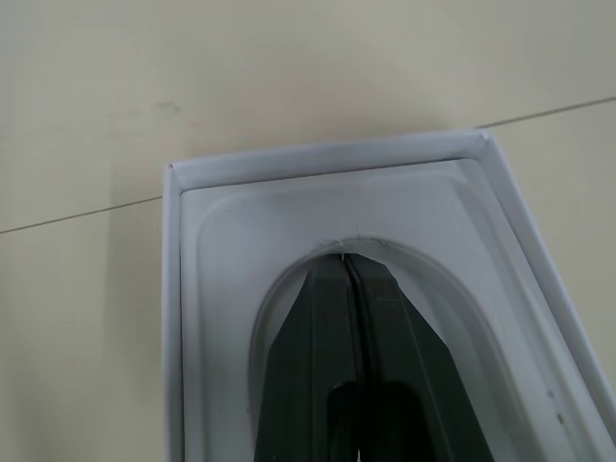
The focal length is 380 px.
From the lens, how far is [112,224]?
0.11 metres

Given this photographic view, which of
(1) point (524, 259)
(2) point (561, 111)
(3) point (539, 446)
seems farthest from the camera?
(2) point (561, 111)

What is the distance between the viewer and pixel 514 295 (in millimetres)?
100

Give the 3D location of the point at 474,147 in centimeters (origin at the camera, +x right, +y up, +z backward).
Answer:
(5.2, 2.7, -11.8)

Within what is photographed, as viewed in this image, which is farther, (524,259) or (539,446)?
(524,259)

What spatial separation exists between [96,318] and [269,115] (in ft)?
0.27

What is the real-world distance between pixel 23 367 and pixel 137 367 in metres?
0.03

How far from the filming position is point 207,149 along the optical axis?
12.0 centimetres

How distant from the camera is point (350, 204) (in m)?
0.11

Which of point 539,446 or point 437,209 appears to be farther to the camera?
point 437,209

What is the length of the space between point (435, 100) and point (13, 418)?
0.16 m

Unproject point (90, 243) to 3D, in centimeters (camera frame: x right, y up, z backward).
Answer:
(-6.4, -0.3, -11.1)

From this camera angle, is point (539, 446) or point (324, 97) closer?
point (539, 446)

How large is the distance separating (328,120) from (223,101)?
1.48 inches

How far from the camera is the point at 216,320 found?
0.312 feet

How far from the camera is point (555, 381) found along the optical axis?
0.294 ft

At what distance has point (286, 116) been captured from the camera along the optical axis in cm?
12.6

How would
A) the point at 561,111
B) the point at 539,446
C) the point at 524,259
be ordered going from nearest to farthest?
the point at 539,446
the point at 524,259
the point at 561,111

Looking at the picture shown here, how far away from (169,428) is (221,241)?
0.05m

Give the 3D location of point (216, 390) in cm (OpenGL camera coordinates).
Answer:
(-2.2, -3.7, -8.8)

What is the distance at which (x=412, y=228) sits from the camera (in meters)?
0.11

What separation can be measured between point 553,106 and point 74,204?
0.546 feet

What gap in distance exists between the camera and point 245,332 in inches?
3.66
